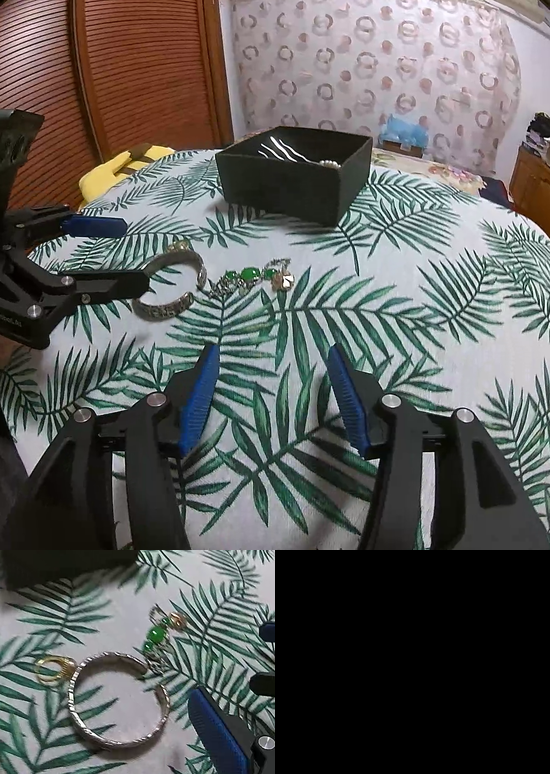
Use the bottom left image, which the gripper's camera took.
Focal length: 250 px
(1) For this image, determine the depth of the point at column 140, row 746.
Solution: 0.142 m
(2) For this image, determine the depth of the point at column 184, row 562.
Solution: 0.253 m
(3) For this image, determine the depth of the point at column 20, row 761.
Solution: 0.121 m
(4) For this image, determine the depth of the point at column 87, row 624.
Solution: 0.181 m
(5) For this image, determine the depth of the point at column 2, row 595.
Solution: 0.180 m
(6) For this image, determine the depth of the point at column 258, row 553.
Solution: 0.311 m
